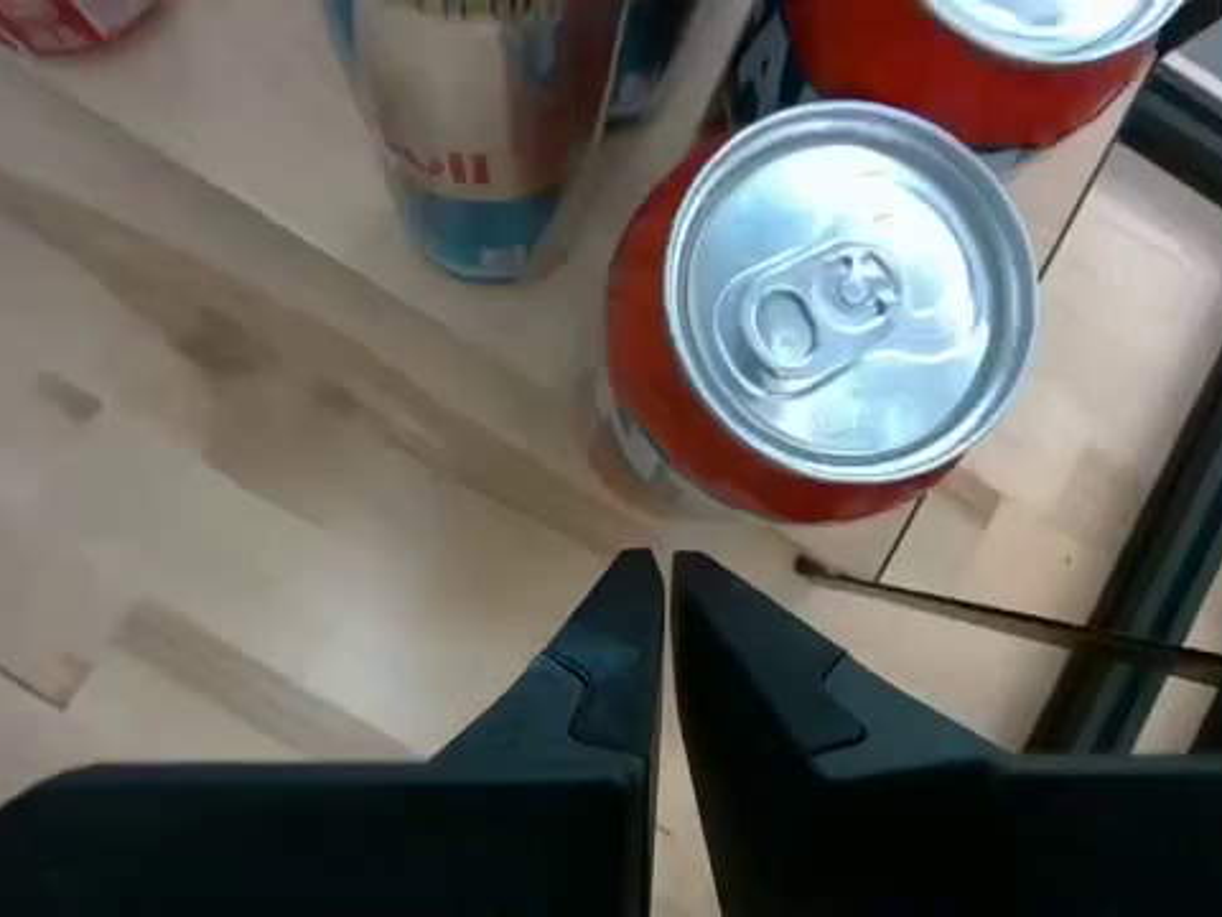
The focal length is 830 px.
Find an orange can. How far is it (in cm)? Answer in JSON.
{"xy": [826, 278], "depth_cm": 11.4}
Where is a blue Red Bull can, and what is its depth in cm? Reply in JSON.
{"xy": [482, 75], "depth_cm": 12.1}
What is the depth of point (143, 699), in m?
0.258
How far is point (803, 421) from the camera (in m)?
0.114
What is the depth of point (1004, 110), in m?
0.133
